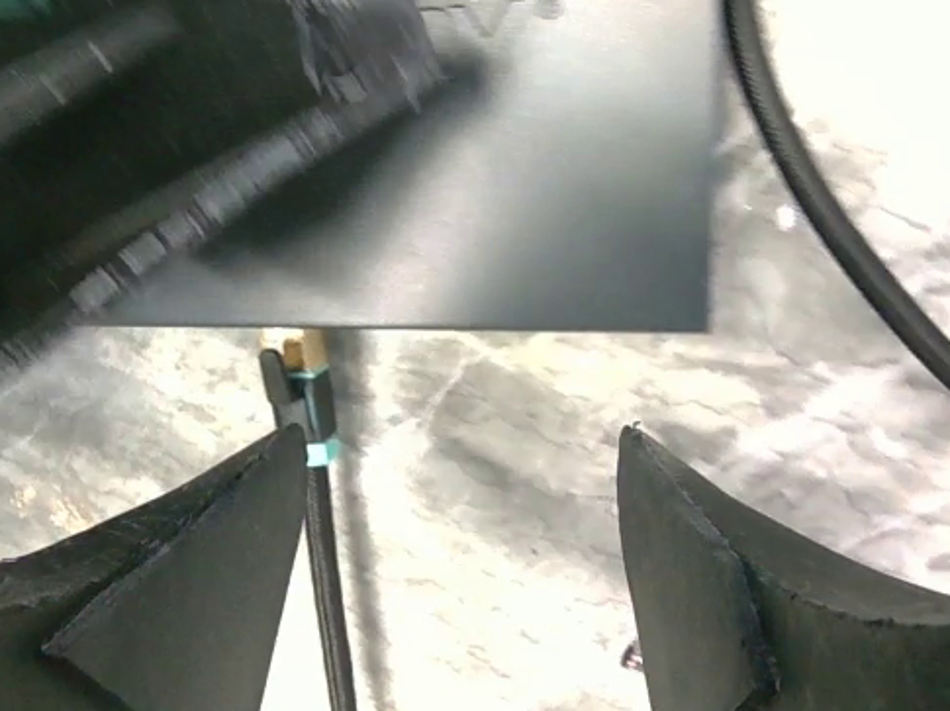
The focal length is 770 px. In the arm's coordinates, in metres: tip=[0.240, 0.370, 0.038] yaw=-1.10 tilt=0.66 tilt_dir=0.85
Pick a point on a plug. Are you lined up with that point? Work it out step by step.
Plug: at (302, 375)
Spot straight below the gripper: (493, 409)
Error right in the picture ~ -0.037 m
Error up in the picture ~ 0.010 m
Picture right, in the arm's axes = (cos(yaw), sin(yaw)) = (cos(-1.10), sin(-1.10)) = (0.454, -0.891)
Picture up, in the arm's axes = (-sin(yaw), cos(yaw)) = (0.891, 0.454)
Move = error right * picture right + error up * picture up = -0.037 * (0.454, -0.891) + 0.010 * (0.891, 0.454) = (-0.008, 0.038) m
New position = tip + move = (0.240, 0.370) + (-0.008, 0.038) = (0.232, 0.408) m
Length of the move = sqrt((-0.008)**2 + 0.038**2) = 0.039 m
Lined up (within 0.02 m)? 0.039 >= 0.02, so no
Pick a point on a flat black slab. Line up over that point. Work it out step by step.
Flat black slab: at (569, 183)
Spot straight below the gripper: (493, 409)
Error right in the picture ~ 0.020 m
Error up in the picture ~ 0.050 m
Picture right, in the arm's axes = (cos(yaw), sin(yaw)) = (cos(-1.10), sin(-1.10)) = (0.454, -0.891)
Picture up, in the arm's axes = (-sin(yaw), cos(yaw)) = (0.891, 0.454)
Move = error right * picture right + error up * picture up = 0.020 * (0.454, -0.891) + 0.050 * (0.891, 0.454) = (0.054, 0.005) m
New position = tip + move = (0.240, 0.370) + (0.054, 0.005) = (0.294, 0.375) m
Length of the move = sqrt(0.054**2 + 0.005**2) = 0.054 m
Lined up to begin with (within 0.02 m)? 0.054 >= 0.02, so no
